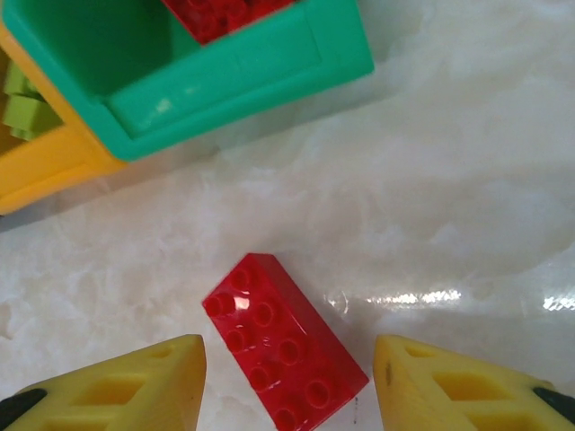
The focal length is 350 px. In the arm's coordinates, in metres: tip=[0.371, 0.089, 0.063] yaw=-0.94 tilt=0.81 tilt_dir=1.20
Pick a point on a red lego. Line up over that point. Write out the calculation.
Red lego: pixel (296, 364)
Going straight down, the gripper lands at: (351, 334)
Gap right in the image ≈ -0.014 m
Gap up in the image ≈ -0.009 m
Image right, in the arm's axes = (cos(yaw), sin(yaw)) = (cos(-0.94), sin(-0.94)) = (0.590, -0.808)
Image up, in the arm's axes = (-sin(yaw), cos(yaw)) = (0.808, 0.590)
Move = gap right × image right + gap up × image up = -0.014 × (0.590, -0.808) + (-0.009) × (0.808, 0.590) = (-0.016, 0.006) m
Goal = tip + move = (0.371, 0.089) + (-0.016, 0.006) = (0.355, 0.095) m
Distance to move = √((-0.016)² + 0.006²) = 0.017 m
Lined up to begin with (within 0.02 m)? 0.017 < 0.02, so yes
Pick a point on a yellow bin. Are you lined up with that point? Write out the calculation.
Yellow bin: pixel (66, 156)
Going straight down, the gripper lands at: (351, 334)
Gap right in the image ≈ -0.128 m
Gap up in the image ≈ 0.082 m
Image right, in the arm's axes = (cos(yaw), sin(yaw)) = (cos(-0.94), sin(-0.94)) = (0.590, -0.808)
Image up, in the arm's axes = (-sin(yaw), cos(yaw)) = (0.808, 0.590)
Move = gap right × image right + gap up × image up = -0.128 × (0.590, -0.808) + 0.082 × (0.808, 0.590) = (-0.009, 0.152) m
Goal = tip + move = (0.371, 0.089) + (-0.009, 0.152) = (0.362, 0.241) m
Distance to move = √((-0.009)² + 0.152²) = 0.152 m
Lined up (within 0.02 m)? 0.152 ≥ 0.02, so no
